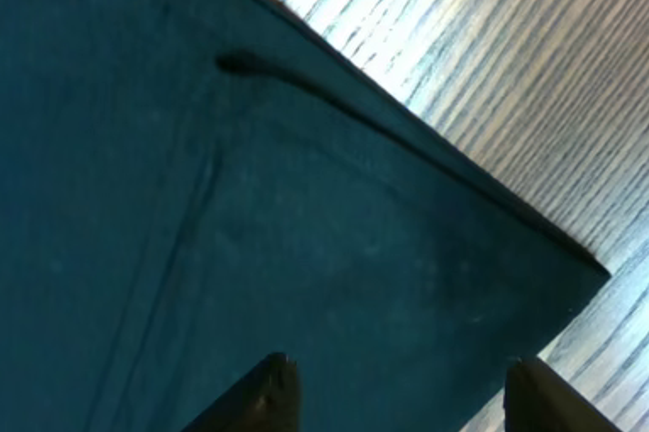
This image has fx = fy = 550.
Lining my fingers up with the shirt located at column 422, row 261 takes a sideways move of 0.8 centimetres right.
Counting only the direction the gripper points, the shirt located at column 422, row 261 is ahead of the jaw tips by 10.1 centimetres.
